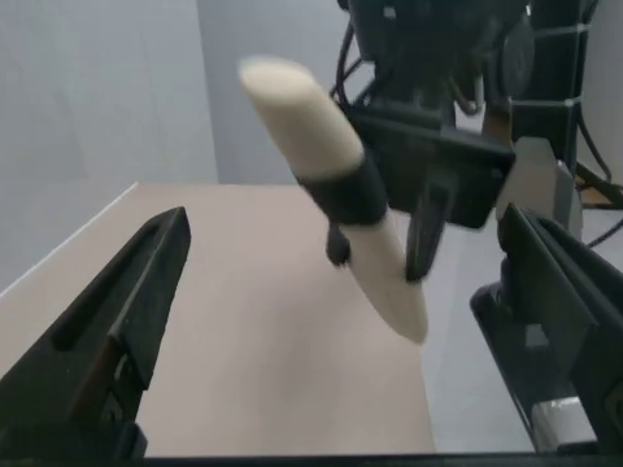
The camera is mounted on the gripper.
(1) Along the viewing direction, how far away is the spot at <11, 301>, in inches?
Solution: That's 23.9 in.
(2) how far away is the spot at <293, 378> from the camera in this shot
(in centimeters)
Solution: 49.1 cm from the camera.
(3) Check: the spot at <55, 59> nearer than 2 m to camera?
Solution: yes
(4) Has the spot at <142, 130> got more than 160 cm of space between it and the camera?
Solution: no
